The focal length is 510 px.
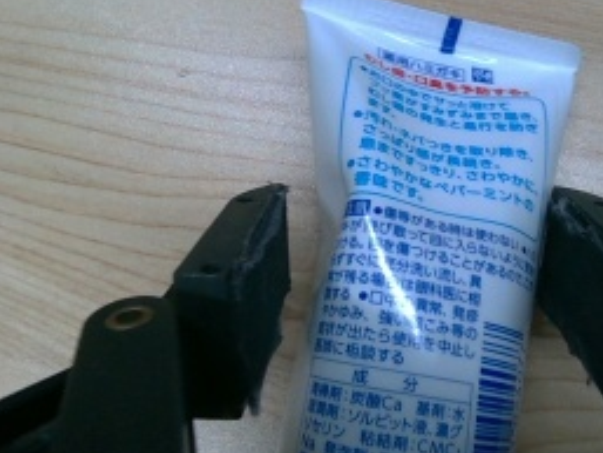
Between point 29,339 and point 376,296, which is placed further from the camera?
point 29,339

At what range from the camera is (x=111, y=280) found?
11.9 cm

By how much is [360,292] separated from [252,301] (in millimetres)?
17

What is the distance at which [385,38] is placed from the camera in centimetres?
8.5

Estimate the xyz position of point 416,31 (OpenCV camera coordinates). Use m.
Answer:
(0.020, -0.034, 0.085)

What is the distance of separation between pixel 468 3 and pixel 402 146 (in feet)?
0.207

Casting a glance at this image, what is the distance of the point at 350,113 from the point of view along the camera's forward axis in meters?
0.080

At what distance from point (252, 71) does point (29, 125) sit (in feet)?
0.175

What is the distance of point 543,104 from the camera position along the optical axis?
0.081m

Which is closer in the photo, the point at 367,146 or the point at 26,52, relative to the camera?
the point at 367,146

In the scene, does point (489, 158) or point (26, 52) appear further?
point (26, 52)

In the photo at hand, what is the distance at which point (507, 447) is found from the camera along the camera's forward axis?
6.8 cm

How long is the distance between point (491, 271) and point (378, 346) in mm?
22

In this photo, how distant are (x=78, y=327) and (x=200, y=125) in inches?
2.02

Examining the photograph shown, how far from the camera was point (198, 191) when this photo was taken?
0.119 m

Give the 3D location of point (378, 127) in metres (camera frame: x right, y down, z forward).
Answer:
(0.012, -0.015, 0.078)

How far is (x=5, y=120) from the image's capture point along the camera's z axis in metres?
0.129

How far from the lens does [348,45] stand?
0.085 metres

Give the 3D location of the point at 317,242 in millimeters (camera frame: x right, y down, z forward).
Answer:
(4, 4, 113)

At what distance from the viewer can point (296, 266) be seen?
0.372ft

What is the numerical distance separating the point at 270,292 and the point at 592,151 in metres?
0.079
